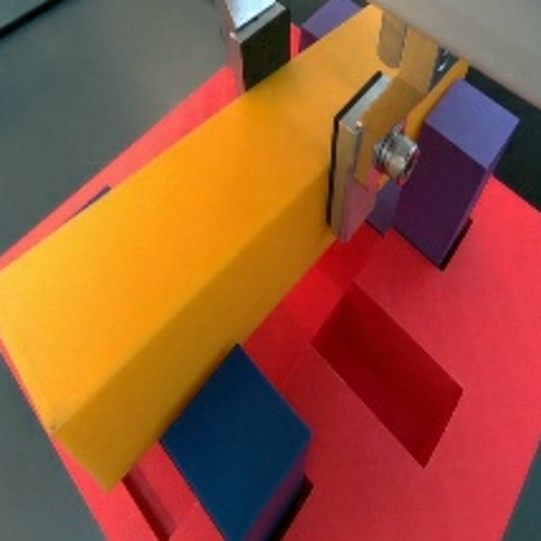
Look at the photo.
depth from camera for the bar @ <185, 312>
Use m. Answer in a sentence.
The camera is separated from the bar @ <185, 312> by 0.093 m.
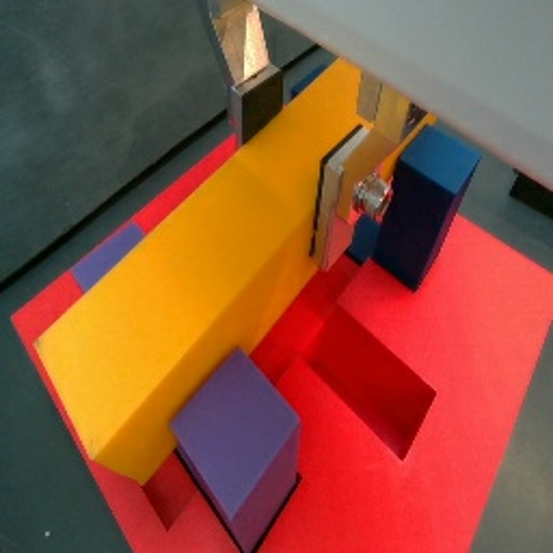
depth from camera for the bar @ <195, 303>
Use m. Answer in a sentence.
The camera is separated from the bar @ <195, 303> by 0.104 m.
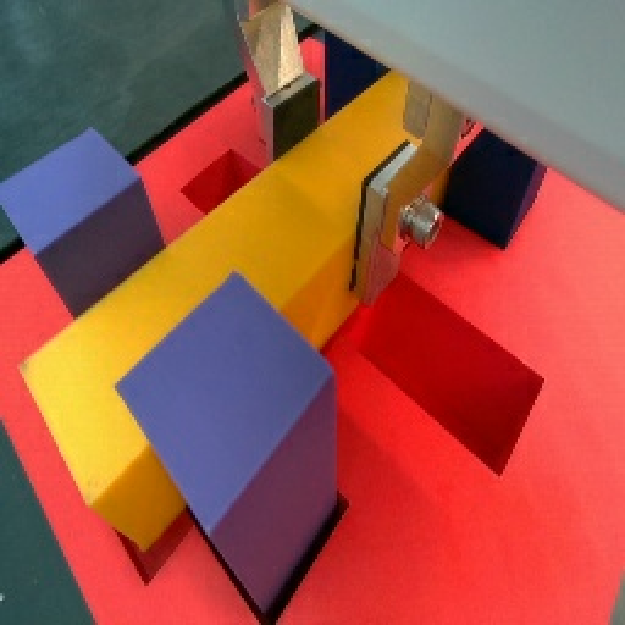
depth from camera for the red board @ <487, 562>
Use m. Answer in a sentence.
The camera is separated from the red board @ <487, 562> by 0.103 m.
